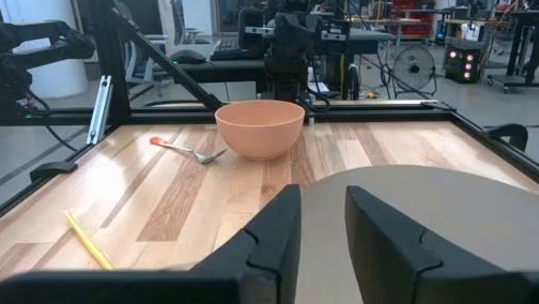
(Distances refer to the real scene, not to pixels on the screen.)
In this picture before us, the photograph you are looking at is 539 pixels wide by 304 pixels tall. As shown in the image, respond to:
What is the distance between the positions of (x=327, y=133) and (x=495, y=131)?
0.305m

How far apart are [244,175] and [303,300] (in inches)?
10.10

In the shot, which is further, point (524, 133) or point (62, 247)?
point (524, 133)

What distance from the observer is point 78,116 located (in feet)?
2.572

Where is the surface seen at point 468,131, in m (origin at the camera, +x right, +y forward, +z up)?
(0.399, 0.670, 0.042)

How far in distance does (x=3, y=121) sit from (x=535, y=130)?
3.719 m

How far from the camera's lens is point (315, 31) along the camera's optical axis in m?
0.546

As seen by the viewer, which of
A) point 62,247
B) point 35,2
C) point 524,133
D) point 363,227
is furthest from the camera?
point 35,2

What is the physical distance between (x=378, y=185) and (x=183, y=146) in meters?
0.350

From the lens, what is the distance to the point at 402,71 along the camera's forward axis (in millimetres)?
4351

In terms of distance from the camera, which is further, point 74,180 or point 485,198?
point 74,180

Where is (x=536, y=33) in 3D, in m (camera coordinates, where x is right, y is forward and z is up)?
(3.263, 3.986, 1.444)

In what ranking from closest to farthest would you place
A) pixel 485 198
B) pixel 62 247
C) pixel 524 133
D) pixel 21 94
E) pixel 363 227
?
1. pixel 363 227
2. pixel 62 247
3. pixel 485 198
4. pixel 524 133
5. pixel 21 94

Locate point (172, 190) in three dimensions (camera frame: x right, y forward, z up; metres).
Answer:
(-0.134, 0.497, -0.054)

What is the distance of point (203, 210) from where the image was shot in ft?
1.470

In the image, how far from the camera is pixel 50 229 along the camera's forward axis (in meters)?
0.420

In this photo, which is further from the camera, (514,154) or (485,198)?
(514,154)

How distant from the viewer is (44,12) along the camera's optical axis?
3.382m

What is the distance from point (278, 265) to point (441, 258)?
2.9 cm

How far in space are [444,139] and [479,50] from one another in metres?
4.556

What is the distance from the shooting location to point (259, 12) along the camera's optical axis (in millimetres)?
561

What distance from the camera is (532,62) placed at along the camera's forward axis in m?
4.102

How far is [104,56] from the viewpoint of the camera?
0.726 m
